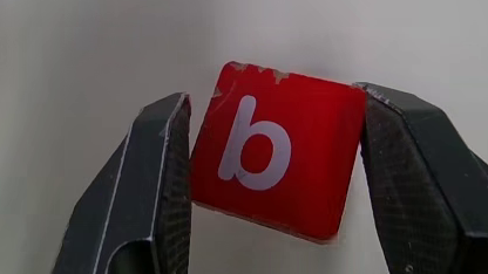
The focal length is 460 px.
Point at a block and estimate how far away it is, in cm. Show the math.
Pixel: (273, 158)
Edges: (201, 130), (352, 168)
Apparent span = √((352 - 201)² + (168 - 130)²) = 156 px
True span ≈ 3.2 cm
Depth = focal length × true span / apparent span = 460 × 3.2 / 156 = 9.4 cm
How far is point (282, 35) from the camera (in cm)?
13.2
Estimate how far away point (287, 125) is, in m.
0.095
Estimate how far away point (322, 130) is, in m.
0.094
